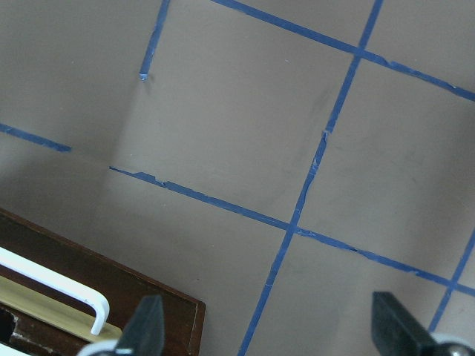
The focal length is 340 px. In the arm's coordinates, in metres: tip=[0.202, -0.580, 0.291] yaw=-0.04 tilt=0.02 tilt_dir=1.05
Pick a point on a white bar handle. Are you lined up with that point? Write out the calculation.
White bar handle: at (10, 259)
Spot straight below the gripper: (247, 205)
Offset right in the picture ≈ -0.205 m
Offset up in the picture ≈ -0.018 m
Picture right, in the arm's axes = (cos(yaw), sin(yaw)) = (cos(-0.04), sin(-0.04)) = (0.999, -0.040)
Picture up, in the arm's axes = (-sin(yaw), cos(yaw)) = (0.040, 0.999)
Move = offset right × picture right + offset up × picture up = -0.205 × (0.999, -0.040) + (-0.018) × (0.040, 0.999) = (-0.206, -0.010) m
New position = tip + move = (0.202, -0.580) + (-0.206, -0.010) = (-0.004, -0.590) m
Length of the move = √((-0.206)² + (-0.010)²) = 0.206 m
Lined up (within 0.02 m)? 0.206 ≥ 0.02, so no
